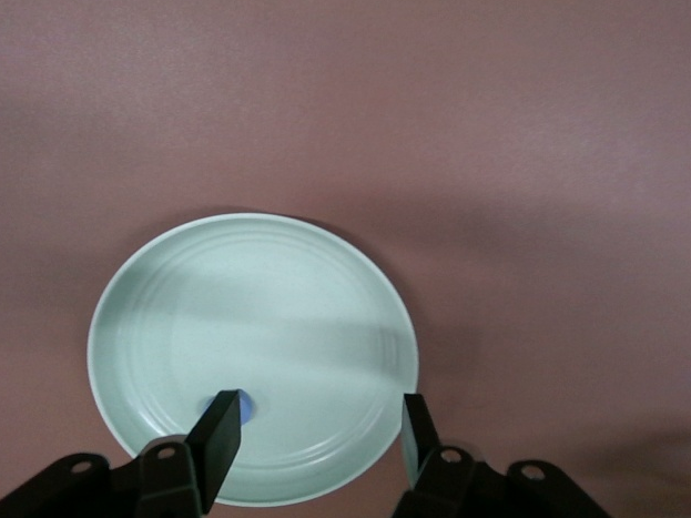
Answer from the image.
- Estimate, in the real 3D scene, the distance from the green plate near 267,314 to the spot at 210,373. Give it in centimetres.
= 5.7
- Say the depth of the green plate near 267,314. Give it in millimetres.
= 277
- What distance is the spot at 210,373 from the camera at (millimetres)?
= 285
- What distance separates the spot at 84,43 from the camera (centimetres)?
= 23.5
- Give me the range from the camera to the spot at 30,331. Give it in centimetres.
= 27.5
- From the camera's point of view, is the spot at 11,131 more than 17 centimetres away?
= yes
